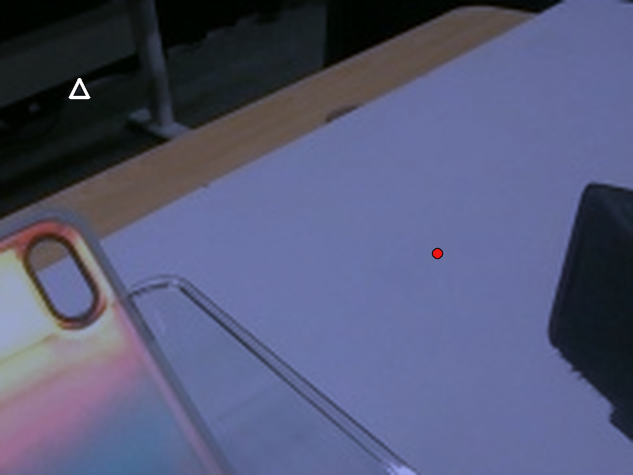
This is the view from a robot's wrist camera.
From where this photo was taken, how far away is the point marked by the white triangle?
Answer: about 206.8 cm
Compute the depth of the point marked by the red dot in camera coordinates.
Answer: about 34.9 cm
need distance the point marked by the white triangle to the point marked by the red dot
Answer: about 194.6 cm
